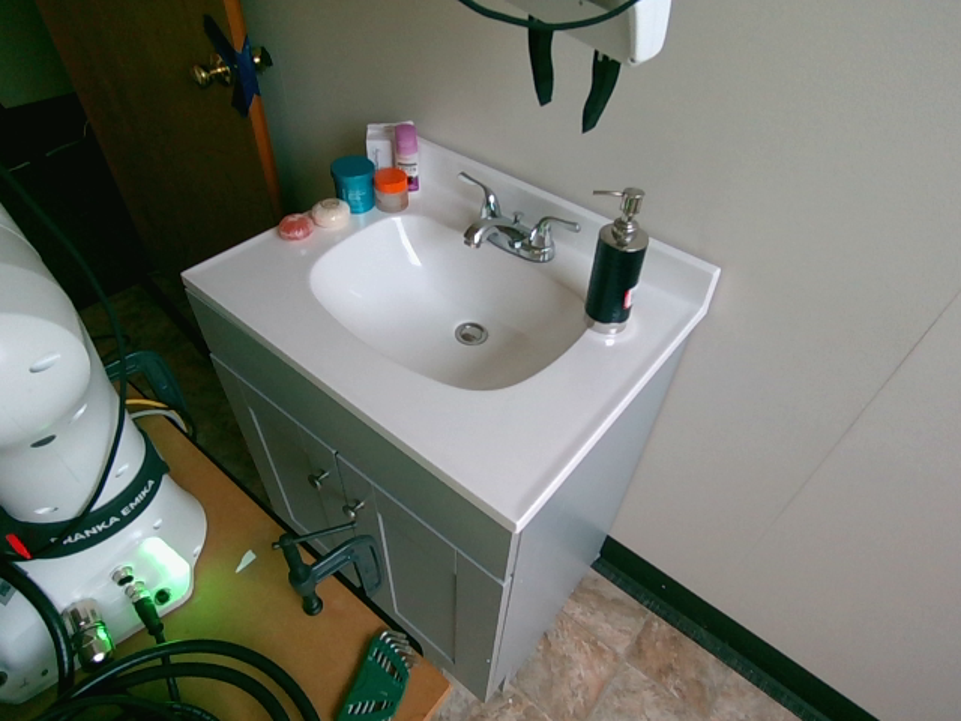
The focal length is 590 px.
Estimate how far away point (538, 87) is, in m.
0.669
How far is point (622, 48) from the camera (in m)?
0.536
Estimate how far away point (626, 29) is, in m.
0.522
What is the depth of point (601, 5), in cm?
53.2
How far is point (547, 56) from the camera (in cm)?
64.5
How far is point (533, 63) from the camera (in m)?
0.655
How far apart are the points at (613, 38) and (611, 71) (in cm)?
4.3
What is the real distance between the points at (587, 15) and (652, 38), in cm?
7.0
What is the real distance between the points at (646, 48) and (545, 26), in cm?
14.2
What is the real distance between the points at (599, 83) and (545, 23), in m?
0.093
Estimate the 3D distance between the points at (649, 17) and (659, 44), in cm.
3.3
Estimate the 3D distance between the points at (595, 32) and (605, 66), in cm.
3.3
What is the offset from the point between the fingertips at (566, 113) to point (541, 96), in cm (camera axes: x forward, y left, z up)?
1.1, 2.8, 2.4
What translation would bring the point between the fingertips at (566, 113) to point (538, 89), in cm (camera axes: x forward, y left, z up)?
0.3, 3.2, 2.8
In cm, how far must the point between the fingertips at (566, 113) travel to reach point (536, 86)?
4.6
